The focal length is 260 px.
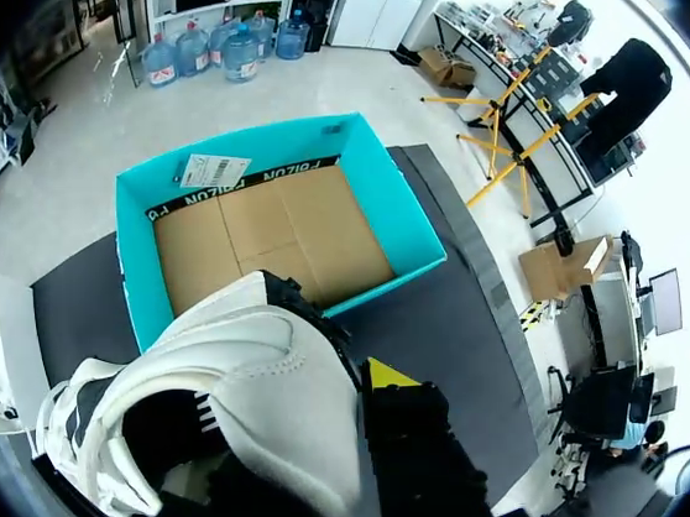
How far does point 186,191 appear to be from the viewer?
1.214 feet

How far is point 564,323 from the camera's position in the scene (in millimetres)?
1696

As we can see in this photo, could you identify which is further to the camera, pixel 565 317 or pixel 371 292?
pixel 565 317

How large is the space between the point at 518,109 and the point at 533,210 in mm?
1125

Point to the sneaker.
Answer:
(230, 392)

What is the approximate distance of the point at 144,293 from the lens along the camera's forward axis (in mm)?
261

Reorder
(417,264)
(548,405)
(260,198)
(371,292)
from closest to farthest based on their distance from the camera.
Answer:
(371,292) < (417,264) < (260,198) < (548,405)

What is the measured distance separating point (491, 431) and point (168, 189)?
811mm

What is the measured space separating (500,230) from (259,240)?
1864 mm

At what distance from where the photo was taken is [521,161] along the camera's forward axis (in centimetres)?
140.2

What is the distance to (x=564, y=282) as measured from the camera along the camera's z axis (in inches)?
56.83

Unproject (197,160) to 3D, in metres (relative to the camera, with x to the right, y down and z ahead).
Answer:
(-0.221, -0.148, 0.323)

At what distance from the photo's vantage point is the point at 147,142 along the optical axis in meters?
1.221

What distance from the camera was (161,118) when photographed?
1298mm

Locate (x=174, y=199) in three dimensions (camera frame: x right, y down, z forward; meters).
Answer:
(-0.294, -0.103, 0.372)

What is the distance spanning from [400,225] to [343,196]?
0.148 meters

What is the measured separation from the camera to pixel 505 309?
0.542m

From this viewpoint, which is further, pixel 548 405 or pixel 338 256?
pixel 548 405
